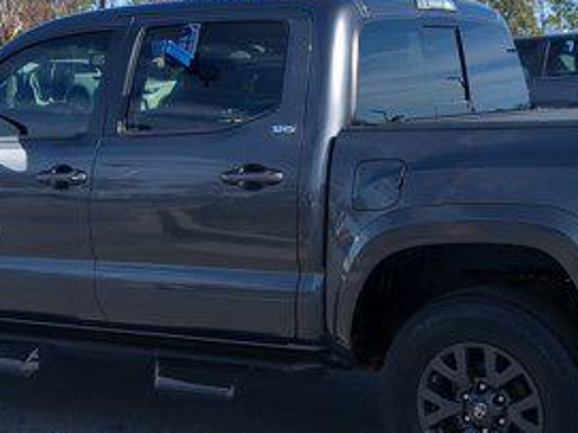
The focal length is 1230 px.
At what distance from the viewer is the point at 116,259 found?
5.30 metres

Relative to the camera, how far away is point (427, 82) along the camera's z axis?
538 centimetres

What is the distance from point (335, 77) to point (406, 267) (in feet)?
2.60

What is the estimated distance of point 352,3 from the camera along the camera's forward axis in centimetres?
502

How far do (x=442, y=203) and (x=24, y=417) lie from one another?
9.22 ft

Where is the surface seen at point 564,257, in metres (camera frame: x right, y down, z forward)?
(0.93, 0.14, 4.12)

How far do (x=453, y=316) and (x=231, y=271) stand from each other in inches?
38.7

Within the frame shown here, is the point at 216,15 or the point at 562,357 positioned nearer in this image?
the point at 562,357

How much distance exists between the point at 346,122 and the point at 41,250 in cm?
160

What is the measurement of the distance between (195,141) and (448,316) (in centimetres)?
133

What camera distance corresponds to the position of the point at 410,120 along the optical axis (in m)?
5.02

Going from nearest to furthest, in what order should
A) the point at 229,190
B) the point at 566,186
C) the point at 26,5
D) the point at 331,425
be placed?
1. the point at 566,186
2. the point at 229,190
3. the point at 331,425
4. the point at 26,5

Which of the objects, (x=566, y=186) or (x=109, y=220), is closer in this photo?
(x=566, y=186)

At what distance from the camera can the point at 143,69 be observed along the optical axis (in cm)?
538

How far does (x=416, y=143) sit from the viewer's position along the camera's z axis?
4.48 metres

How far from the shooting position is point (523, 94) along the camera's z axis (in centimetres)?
619

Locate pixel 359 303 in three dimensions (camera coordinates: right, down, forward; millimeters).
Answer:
(271, 336, 4728)

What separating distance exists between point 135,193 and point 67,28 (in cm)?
94

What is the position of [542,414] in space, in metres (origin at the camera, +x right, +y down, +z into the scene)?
(0.89, 0.69, 4.26)

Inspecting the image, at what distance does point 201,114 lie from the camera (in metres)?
5.15

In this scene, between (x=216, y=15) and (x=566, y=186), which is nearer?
(x=566, y=186)

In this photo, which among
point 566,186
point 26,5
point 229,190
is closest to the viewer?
point 566,186

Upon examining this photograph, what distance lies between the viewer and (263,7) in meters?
5.10
